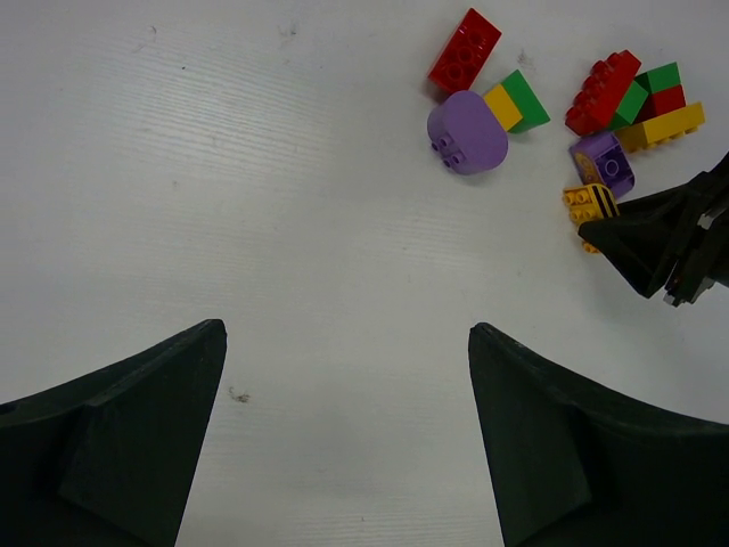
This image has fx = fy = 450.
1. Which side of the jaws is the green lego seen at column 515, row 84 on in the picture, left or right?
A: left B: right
B
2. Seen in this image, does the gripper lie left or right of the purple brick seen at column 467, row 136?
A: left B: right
A
